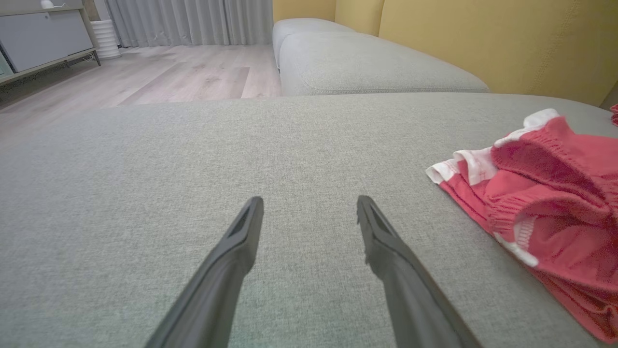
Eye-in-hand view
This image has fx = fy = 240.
delta depth the point at (x=93, y=140) vs the point at (x=296, y=244) in centimetres? Tell me briefly.
About 11.0 centimetres.
In this image, which is closer: the point at (x=78, y=36) or the garment at pixel (x=545, y=193)? Tell me briefly.
The garment at pixel (x=545, y=193), I think.
Give me the depth of the point at (x=290, y=235). In centimetres, please. Tell me briefly.
Somewhere near 16.6 centimetres.
